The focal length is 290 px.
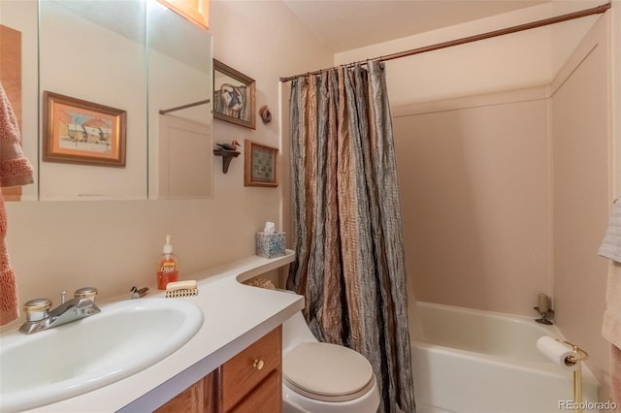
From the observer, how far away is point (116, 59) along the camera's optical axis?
38.0 inches

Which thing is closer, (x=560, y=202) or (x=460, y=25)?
(x=560, y=202)

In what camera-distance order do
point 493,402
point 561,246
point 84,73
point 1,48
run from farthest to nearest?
1. point 561,246
2. point 493,402
3. point 84,73
4. point 1,48

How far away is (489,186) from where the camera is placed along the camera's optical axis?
212 centimetres

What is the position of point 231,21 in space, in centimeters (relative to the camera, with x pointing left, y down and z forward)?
(39, -92, 144)

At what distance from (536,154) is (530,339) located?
124 centimetres

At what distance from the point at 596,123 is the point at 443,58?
4.00 feet

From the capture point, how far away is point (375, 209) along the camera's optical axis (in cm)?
148

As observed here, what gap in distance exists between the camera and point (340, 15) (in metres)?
1.96

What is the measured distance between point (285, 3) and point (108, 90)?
1.38 metres

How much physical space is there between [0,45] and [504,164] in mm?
2552

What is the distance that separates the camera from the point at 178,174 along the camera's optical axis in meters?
1.16

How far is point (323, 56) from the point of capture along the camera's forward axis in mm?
2361

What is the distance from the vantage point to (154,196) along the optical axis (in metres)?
1.06

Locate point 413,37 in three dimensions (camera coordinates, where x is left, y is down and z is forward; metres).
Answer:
(-0.81, -1.33, 2.27)

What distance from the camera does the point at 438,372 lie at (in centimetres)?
153

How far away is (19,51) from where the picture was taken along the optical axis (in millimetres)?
745

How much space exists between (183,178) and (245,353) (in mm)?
743

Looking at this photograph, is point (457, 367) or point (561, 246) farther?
point (561, 246)

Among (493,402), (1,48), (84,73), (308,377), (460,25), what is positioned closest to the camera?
(1,48)

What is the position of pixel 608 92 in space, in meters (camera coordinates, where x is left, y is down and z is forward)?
(-1.21, -0.46, 1.17)

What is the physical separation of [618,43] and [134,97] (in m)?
1.80

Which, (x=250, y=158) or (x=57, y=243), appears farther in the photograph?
(x=250, y=158)
